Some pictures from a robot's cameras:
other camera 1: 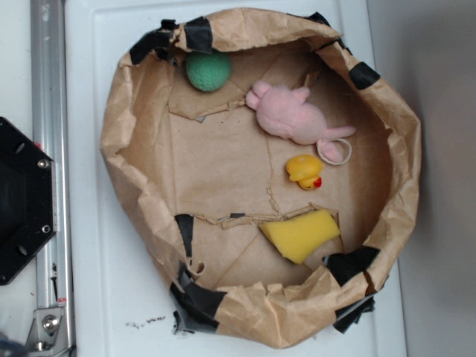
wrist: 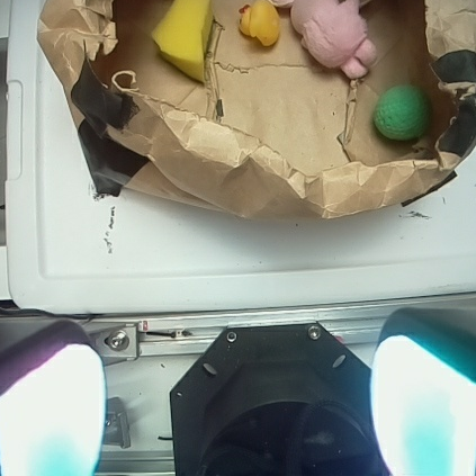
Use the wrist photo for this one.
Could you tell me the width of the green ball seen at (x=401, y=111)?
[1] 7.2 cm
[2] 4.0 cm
2

